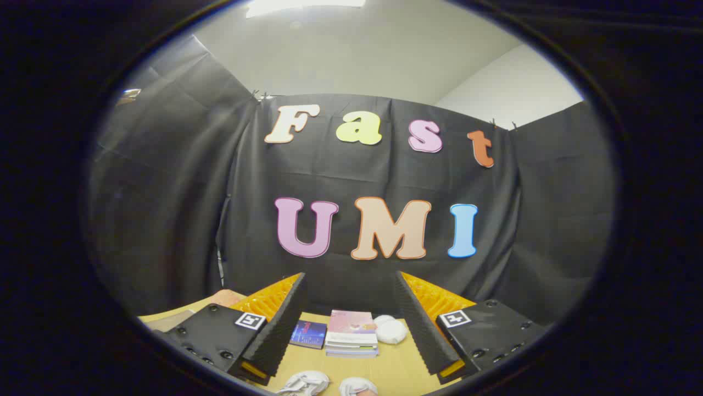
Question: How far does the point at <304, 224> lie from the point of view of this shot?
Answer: I'd estimate 79.4 cm.

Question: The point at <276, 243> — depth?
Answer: Depth: 77.9 cm.

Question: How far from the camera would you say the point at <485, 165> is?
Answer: It's about 79.4 cm away.

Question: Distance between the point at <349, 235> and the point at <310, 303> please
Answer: I'd say 44.8 cm.

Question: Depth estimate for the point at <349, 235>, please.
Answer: Roughly 78.2 cm.

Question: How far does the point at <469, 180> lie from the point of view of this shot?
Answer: Depth: 79.2 cm.

